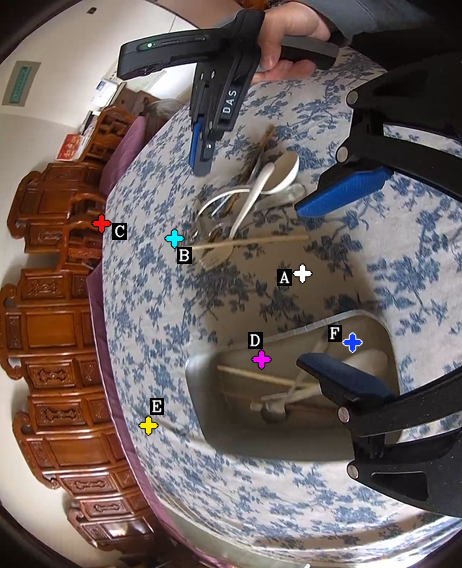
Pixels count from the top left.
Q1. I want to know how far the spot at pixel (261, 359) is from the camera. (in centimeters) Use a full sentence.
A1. The range from the camera to the spot at pixel (261, 359) is 23.1 centimetres.

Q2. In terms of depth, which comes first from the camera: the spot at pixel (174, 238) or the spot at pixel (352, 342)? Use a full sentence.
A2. Checking the spot at pixel (174, 238) against the spot at pixel (352, 342), the one with less depth is the spot at pixel (352, 342).

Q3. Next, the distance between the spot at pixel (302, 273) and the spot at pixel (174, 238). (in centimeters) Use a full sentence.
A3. The vector from the spot at pixel (302, 273) to the spot at pixel (174, 238) has a length of 22.5 centimetres.

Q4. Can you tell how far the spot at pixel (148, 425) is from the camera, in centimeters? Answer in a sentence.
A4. The distance between the camera and the spot at pixel (148, 425) comes out to 38.9 centimetres.

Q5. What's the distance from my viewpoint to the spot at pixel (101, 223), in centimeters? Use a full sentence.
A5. The estimated depth of the spot at pixel (101, 223) from the camera is 67.2 centimetres.

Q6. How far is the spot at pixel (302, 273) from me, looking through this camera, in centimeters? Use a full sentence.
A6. Looking through the camera, the spot at pixel (302, 273) is about 21.1 centimetres away.

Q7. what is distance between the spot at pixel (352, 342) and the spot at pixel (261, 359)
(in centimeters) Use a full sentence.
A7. Going straight from the spot at pixel (352, 342) to the spot at pixel (261, 359) covers 10.1 centimetres.

